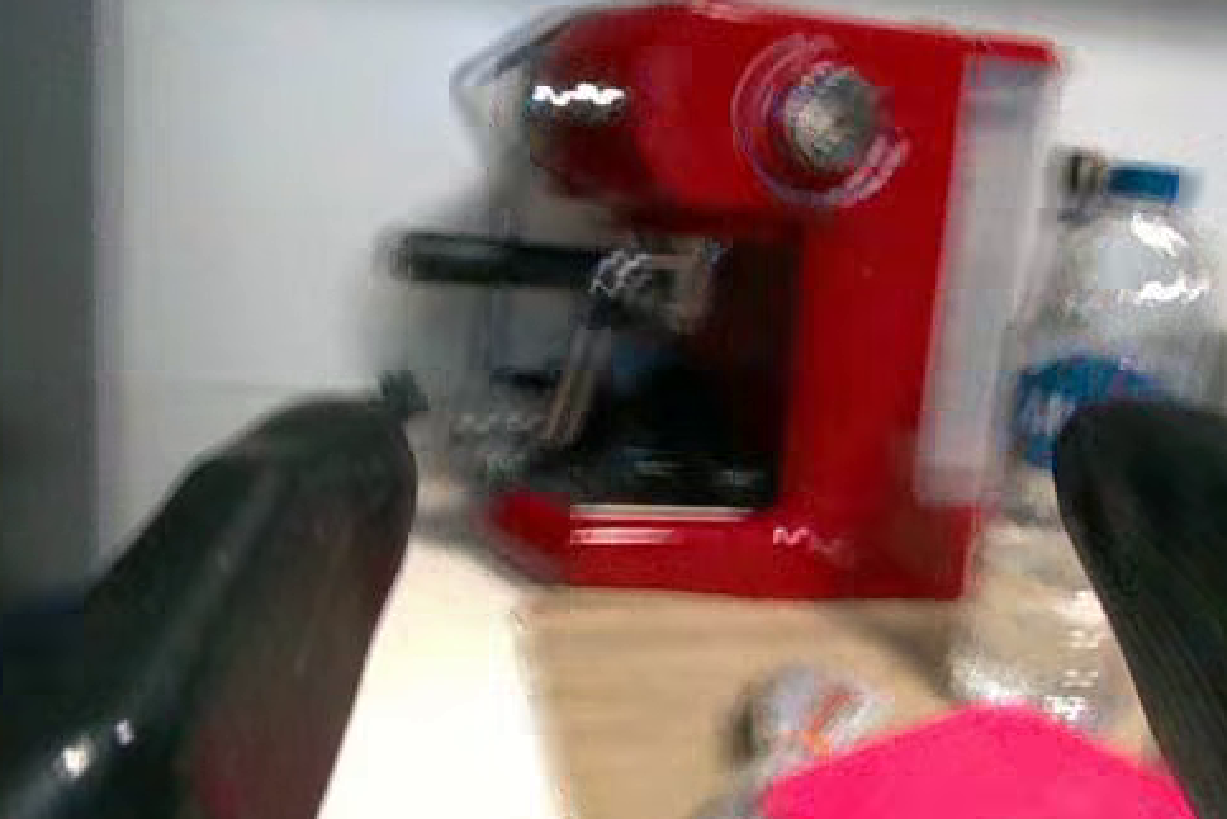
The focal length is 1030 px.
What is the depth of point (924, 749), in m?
0.24
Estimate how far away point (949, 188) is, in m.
0.48
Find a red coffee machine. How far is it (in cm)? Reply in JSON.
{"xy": [761, 417], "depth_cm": 51.9}
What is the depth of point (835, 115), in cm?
45.0
